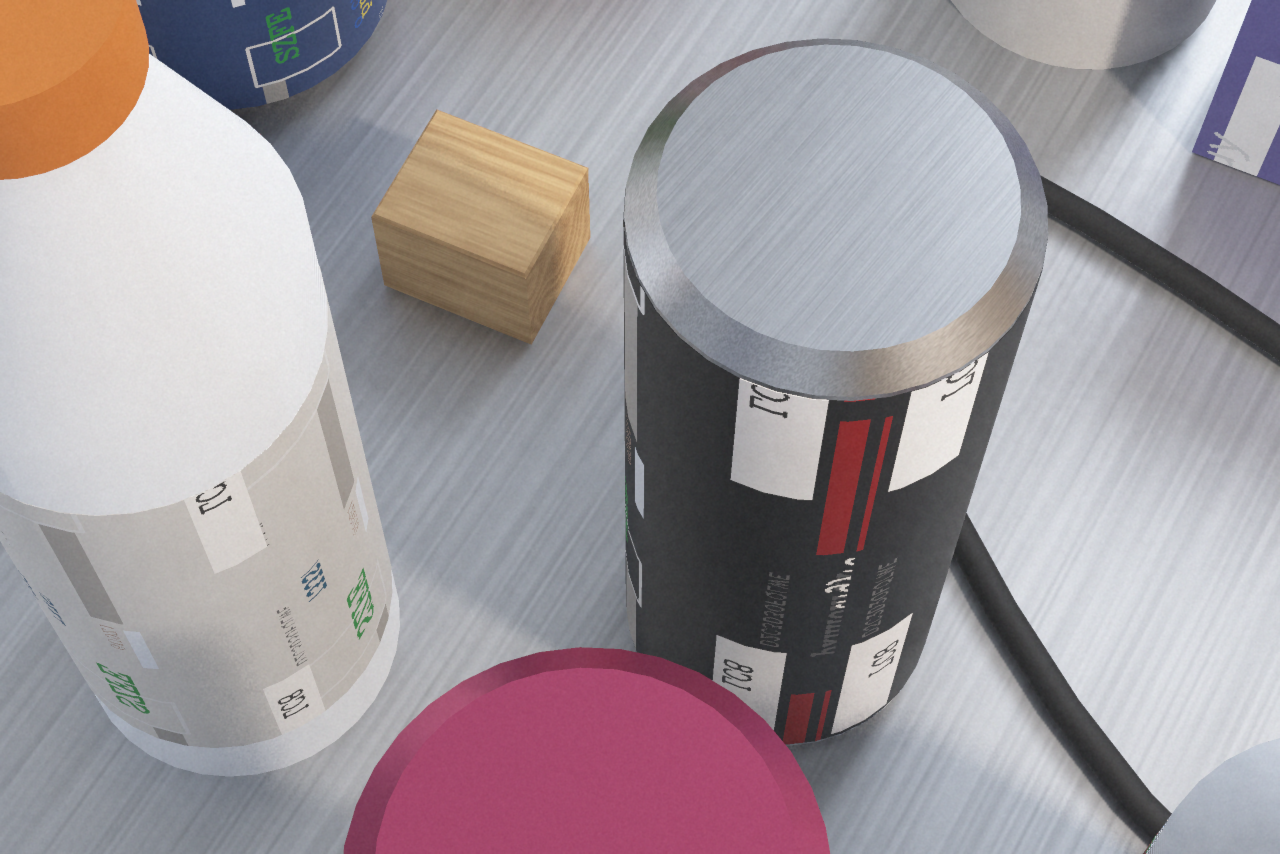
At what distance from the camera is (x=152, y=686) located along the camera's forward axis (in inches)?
13.48

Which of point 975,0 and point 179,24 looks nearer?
point 179,24

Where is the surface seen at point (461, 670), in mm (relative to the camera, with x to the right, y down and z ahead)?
(-31, 42, 389)

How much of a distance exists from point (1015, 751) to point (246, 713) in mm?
130

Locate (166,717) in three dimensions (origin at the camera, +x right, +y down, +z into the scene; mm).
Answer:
(-75, 46, 355)

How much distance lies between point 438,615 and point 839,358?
0.484ft

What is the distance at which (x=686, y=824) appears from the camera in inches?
9.37

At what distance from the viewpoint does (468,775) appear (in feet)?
0.789

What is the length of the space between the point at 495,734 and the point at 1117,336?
8.36 inches

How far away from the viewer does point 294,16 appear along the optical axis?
41.8 centimetres

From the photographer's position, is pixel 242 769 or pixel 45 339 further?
pixel 242 769

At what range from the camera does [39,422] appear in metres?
0.268

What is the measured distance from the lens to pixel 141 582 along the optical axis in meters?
0.306

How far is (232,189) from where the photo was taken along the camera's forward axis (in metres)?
0.268

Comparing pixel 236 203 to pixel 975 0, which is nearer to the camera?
pixel 236 203

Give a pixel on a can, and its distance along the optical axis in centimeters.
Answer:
[815, 365], 26.5 centimeters

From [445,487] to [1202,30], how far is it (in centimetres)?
18.2

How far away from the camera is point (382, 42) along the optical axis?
451 millimetres
